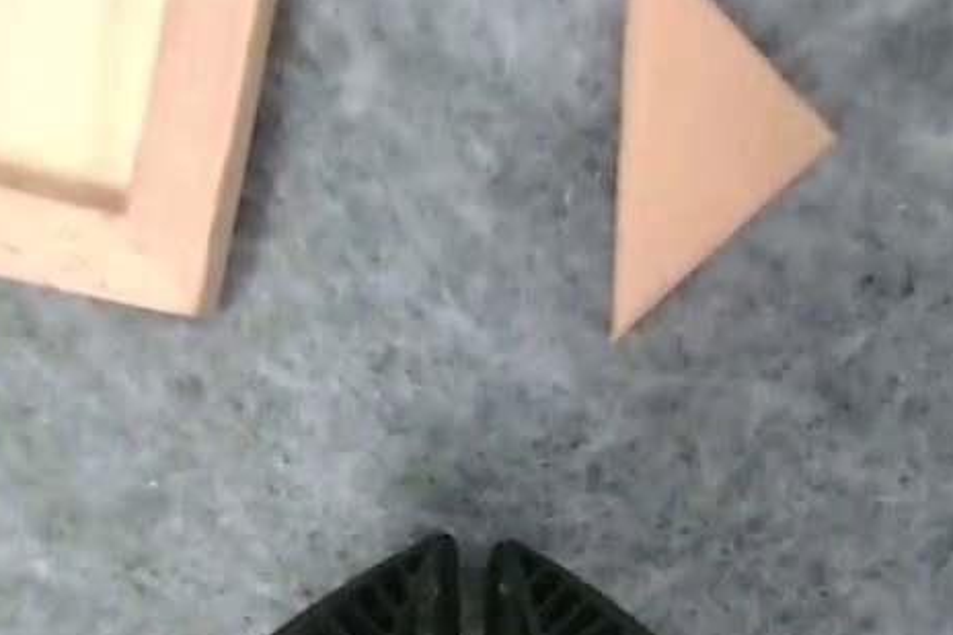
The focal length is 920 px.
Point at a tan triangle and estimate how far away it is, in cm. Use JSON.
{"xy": [699, 132], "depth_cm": 11.0}
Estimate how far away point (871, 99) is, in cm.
12.1
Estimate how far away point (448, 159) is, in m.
0.116
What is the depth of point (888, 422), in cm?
12.7
